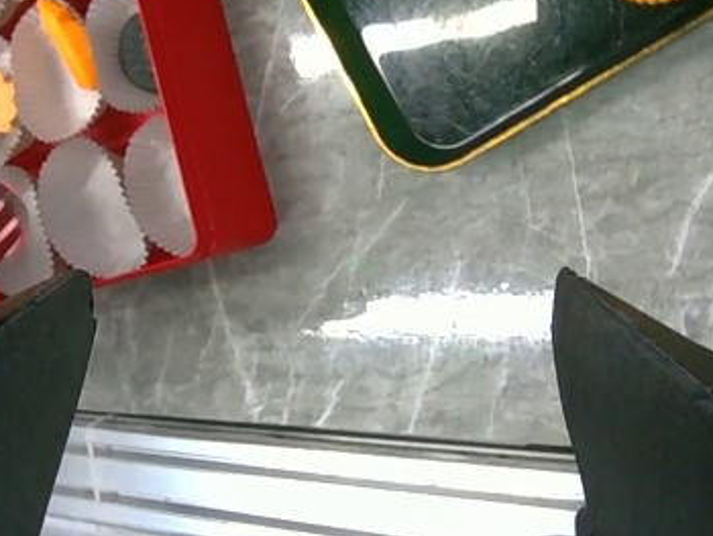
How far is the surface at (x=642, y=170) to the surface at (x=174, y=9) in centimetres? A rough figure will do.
23 cm.
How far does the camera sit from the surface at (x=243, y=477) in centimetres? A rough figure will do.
46 cm.
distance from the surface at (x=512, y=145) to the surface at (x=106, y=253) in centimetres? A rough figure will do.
25 cm.
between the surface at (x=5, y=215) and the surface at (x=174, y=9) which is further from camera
The surface at (x=5, y=215).
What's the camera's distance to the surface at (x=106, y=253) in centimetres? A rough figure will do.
47 cm.
